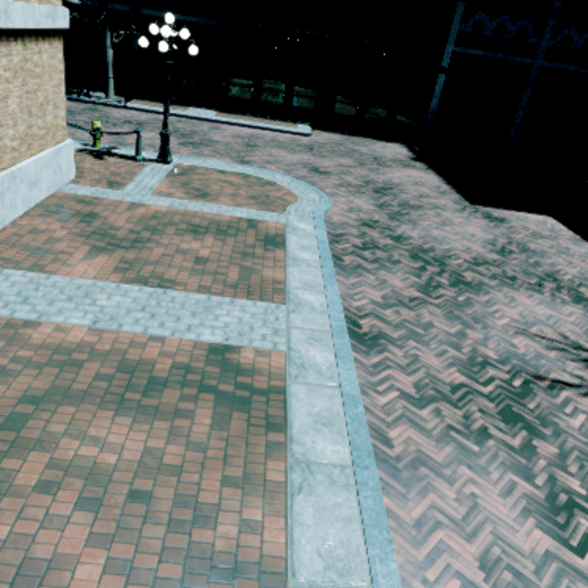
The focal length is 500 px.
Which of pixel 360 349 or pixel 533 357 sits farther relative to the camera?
pixel 533 357

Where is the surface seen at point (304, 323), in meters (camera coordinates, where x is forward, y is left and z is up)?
(7.34, -0.14, -0.42)

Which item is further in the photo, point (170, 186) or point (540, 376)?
point (170, 186)

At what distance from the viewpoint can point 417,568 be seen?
430 centimetres

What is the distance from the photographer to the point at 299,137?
21.3 meters

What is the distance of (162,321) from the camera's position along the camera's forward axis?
6.78m

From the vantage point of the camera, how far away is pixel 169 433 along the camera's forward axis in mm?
5038

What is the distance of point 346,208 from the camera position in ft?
43.4

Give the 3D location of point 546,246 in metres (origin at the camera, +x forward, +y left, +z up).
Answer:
(12.99, -6.43, 1.24)

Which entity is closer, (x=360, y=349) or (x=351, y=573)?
(x=351, y=573)

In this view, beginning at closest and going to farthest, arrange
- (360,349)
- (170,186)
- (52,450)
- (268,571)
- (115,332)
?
(268,571), (52,450), (115,332), (360,349), (170,186)

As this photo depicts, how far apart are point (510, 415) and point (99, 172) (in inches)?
418

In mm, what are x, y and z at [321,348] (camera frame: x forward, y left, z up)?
(6819, -365, -725)

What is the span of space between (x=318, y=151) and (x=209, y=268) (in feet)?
39.8

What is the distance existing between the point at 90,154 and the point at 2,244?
6.33m

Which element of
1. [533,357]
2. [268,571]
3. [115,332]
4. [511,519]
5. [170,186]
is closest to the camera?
[268,571]

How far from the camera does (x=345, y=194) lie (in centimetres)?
1445

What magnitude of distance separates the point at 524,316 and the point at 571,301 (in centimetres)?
169

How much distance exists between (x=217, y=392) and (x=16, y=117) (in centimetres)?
669

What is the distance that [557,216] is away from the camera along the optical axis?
15964mm

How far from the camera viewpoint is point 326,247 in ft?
33.1

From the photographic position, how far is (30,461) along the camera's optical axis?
4467 mm

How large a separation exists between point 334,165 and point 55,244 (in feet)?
36.8
